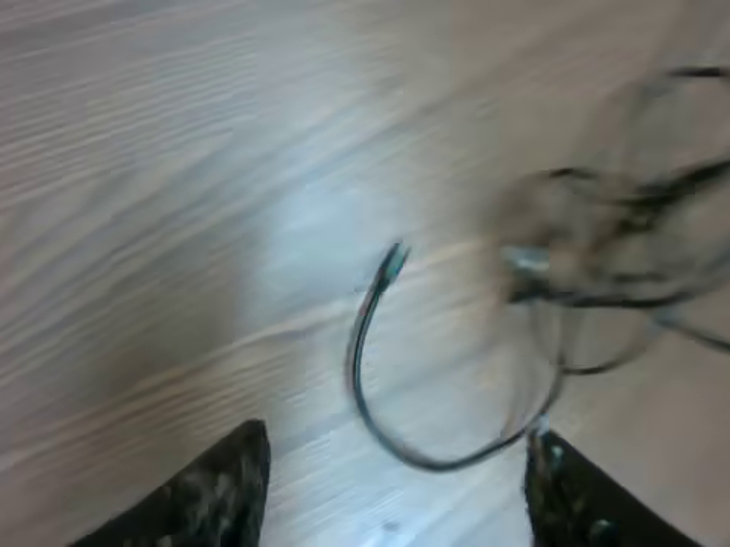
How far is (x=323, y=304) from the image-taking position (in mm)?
328

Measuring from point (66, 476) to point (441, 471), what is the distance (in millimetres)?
236

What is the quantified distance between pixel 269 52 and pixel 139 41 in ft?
0.246

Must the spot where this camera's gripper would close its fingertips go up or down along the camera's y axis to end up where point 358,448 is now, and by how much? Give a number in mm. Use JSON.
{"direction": "down", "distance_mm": 86}

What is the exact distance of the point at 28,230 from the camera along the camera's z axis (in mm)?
294

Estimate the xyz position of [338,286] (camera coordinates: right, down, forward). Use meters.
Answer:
(-0.017, 0.009, 0.330)

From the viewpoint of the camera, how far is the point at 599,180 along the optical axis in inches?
14.46

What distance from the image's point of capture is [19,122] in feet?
0.956

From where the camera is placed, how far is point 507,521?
362mm

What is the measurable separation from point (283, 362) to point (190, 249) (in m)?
0.091

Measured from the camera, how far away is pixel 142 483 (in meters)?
0.311

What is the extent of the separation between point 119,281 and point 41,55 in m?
0.134

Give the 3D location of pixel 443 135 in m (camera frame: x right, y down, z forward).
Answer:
(0.055, -0.096, 0.341)

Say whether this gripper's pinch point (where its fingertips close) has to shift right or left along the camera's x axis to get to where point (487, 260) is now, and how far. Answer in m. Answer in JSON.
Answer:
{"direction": "right", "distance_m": 0.082}

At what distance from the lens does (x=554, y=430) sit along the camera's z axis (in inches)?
14.48

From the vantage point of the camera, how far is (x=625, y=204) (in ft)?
1.222

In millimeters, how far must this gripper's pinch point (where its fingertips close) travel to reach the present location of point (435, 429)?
268

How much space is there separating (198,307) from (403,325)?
0.133m

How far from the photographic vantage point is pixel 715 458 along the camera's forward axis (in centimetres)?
40.0

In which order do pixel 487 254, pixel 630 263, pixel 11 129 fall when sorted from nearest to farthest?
pixel 11 129 → pixel 487 254 → pixel 630 263

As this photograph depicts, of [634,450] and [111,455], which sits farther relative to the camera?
[634,450]

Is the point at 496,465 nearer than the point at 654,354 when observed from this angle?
Yes

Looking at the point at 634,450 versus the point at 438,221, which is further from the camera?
the point at 634,450

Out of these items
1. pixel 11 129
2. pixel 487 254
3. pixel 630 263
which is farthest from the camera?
pixel 630 263

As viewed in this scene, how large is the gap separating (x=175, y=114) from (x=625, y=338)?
1.183 ft

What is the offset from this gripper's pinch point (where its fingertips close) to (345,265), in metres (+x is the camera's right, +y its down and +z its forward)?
(-0.019, -0.039, 0.236)

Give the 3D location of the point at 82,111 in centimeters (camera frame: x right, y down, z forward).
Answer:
(-16.2, -9.4, 29.7)
